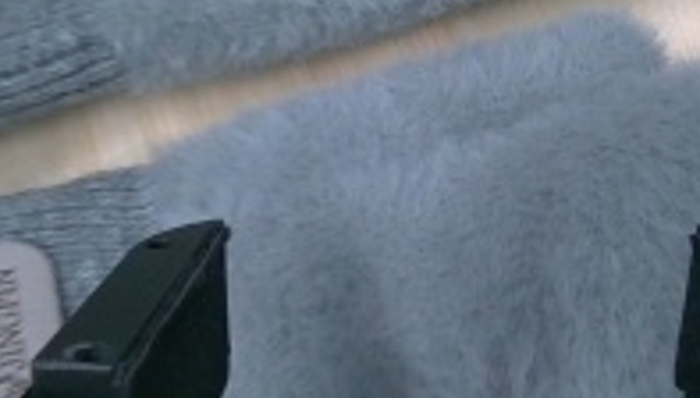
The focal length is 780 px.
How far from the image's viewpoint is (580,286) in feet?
0.45

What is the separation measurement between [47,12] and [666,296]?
0.435 ft

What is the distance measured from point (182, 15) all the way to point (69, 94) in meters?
0.03

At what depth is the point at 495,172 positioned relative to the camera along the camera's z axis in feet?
0.48

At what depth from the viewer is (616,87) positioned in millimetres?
158

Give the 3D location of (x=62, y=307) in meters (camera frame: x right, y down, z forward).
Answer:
(-0.051, 0.019, 0.139)

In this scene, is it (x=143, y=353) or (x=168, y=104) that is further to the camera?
(x=168, y=104)

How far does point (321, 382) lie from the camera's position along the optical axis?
13.4cm

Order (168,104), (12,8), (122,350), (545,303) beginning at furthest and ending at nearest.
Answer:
(168,104) > (12,8) > (545,303) > (122,350)

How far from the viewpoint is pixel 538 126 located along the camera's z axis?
15.2 centimetres

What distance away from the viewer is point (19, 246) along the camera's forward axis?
14.2 centimetres

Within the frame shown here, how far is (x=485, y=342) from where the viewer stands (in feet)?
0.44

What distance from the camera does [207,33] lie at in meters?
0.16

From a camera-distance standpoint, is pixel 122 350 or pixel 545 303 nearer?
pixel 122 350

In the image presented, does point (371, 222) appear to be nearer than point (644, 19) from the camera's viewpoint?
Yes

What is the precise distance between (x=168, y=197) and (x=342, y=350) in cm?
4.6

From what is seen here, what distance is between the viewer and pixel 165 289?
8.1 centimetres

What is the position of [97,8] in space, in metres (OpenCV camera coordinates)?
(-0.051, -0.039, 0.161)

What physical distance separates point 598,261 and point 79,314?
0.10m

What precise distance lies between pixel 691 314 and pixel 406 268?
56 millimetres

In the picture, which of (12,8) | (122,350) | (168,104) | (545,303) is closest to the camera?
(122,350)

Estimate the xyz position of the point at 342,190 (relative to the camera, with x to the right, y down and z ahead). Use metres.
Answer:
(-0.001, -0.002, 0.146)
